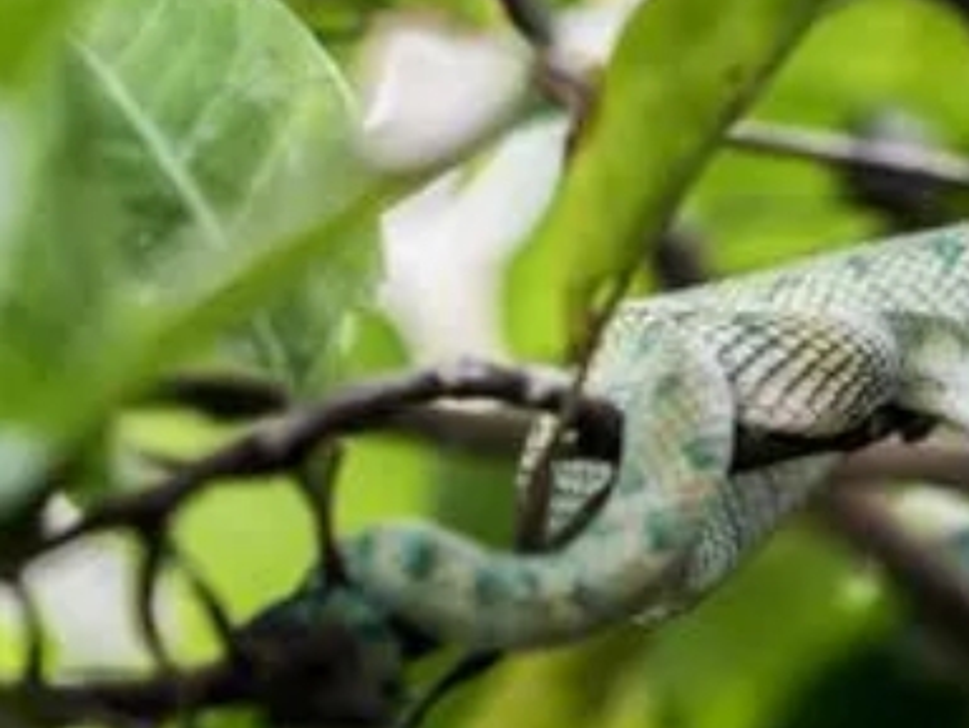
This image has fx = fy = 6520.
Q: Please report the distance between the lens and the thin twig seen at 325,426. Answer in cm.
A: 68.6
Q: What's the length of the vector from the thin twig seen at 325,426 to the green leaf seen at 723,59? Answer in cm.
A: 5.7
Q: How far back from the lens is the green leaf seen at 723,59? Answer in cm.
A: 69.1
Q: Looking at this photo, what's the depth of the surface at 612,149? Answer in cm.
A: 69.5
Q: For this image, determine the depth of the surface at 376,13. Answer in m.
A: 0.860
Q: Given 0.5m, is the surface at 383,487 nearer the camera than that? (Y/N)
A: N
